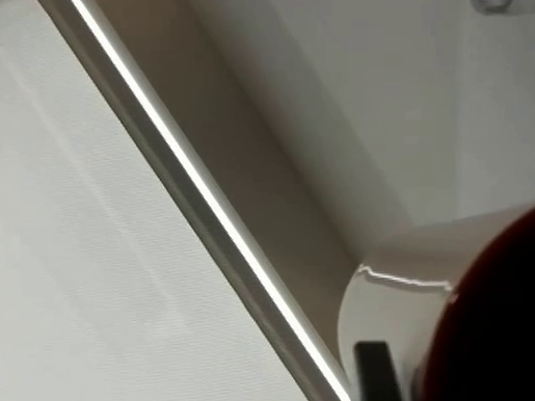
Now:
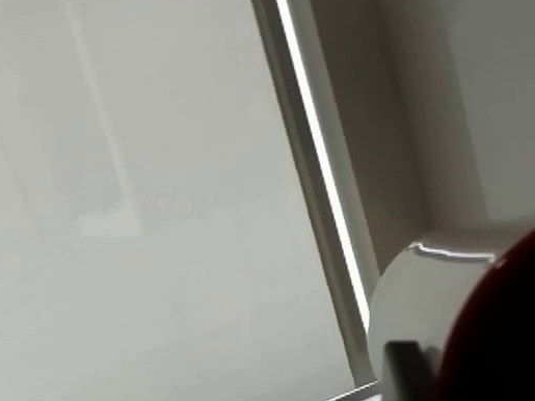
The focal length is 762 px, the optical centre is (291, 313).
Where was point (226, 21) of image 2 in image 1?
[102, 142]
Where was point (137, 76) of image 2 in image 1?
[29, 224]
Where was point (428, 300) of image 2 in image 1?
moved
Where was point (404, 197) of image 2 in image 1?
[326, 260]
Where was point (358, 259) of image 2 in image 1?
[305, 333]
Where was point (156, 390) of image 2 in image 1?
out of view
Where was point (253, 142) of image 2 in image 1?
[166, 249]
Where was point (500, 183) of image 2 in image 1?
[398, 225]
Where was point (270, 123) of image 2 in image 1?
[177, 225]
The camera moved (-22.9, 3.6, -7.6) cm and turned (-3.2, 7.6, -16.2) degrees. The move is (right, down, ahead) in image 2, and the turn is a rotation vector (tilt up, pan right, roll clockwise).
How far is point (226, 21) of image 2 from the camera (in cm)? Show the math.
Match in image 1: (102, 142)
Lens distortion: small
Corrected for the turn = (102, 142) rotated by (3.2, -7.6, 16.2) degrees = (53, 26)
Disparity in x = 53 - 226 = -173 px
Pixels from centre = 53 - 291 = -238 px
Depth = (focal length * move right - pixels from centre * move ahead) / disparity = (762 * (-22.9) - (-238) * (-7.6)) / (-173) = (-17449.8 - 1808.8) / (-173) = -19258.6 / (-173) = 111.3 cm
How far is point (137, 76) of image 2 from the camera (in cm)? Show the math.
Match in image 1: (29, 224)
Lens distortion: small
Corrected for the turn = (29, 224) rotated by (3.2, -7.6, 16.2) degrees = (-48, 86)
Disparity in x = -48 - 137 = -185 px
Pixels from centre = -48 - 291 = -339 px
Depth = (focal length * move right - pixels from centre * move ahead) / disparity = (762 * (-22.9) - (-339) * (-7.6)) / (-185) = (-17449.8 - 2576.4) / (-185) = -20026.2 / (-185) = 108.2 cm
